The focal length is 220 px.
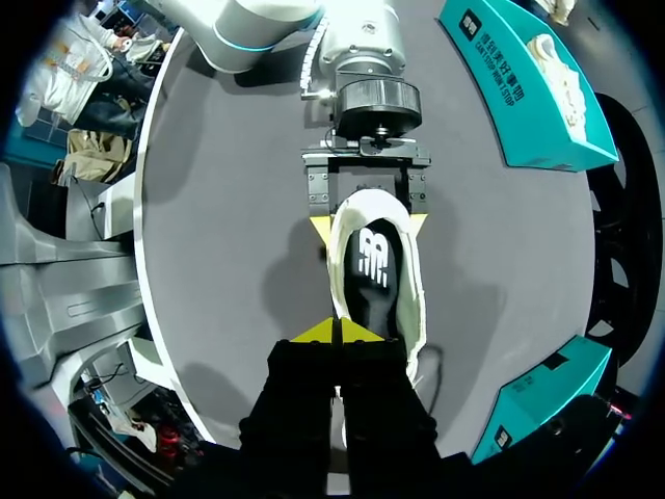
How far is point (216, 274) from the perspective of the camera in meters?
0.271

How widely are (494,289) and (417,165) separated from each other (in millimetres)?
216

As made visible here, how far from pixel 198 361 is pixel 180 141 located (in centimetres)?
37.0

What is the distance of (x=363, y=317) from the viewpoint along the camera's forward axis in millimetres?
220

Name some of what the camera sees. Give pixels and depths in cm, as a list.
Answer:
- black insole [373,266]: 21.9 cm

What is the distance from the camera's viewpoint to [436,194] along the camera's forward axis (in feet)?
0.859

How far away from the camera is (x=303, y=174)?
10.49 inches

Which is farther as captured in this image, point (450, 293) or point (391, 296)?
point (450, 293)

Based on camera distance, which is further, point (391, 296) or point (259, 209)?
point (259, 209)

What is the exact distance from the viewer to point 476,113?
25.8cm

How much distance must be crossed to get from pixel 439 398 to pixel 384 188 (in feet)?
1.121

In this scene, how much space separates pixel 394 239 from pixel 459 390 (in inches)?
11.63

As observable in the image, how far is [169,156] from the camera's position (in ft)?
0.897

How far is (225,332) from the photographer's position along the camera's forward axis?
0.271 meters

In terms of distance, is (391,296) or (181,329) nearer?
(391,296)

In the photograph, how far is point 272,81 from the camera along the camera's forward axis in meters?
0.267

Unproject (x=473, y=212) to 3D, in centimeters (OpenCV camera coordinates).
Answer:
(18.6, -3.7, 26.0)

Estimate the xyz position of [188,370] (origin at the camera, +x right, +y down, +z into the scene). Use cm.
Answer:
(-26.9, 23.8, 27.6)
